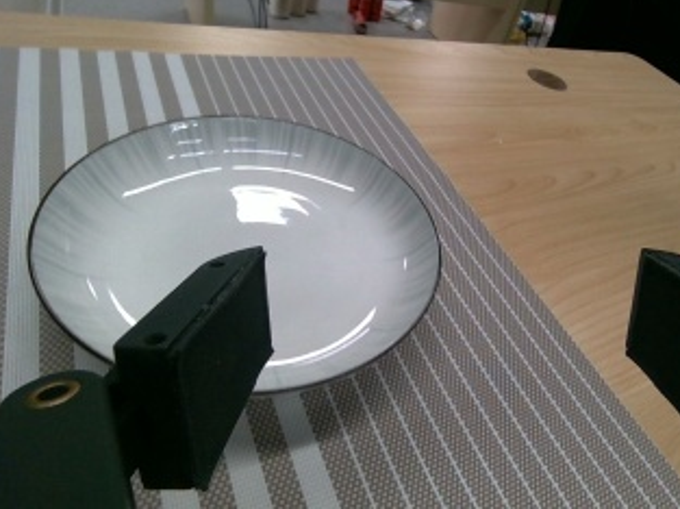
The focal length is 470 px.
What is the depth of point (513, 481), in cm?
19.8
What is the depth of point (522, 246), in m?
0.31
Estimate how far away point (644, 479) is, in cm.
21.4
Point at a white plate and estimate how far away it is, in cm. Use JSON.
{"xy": [205, 188], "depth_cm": 26.3}
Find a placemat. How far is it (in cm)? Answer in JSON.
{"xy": [481, 420], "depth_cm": 21.4}
